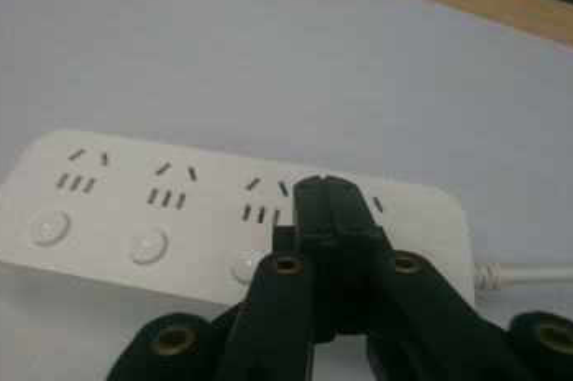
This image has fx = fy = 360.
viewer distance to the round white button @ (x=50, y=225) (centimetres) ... 14.4
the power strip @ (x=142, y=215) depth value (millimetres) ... 149
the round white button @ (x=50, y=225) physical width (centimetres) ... 1.5
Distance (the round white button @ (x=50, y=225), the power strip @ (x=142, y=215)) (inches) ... 1.4
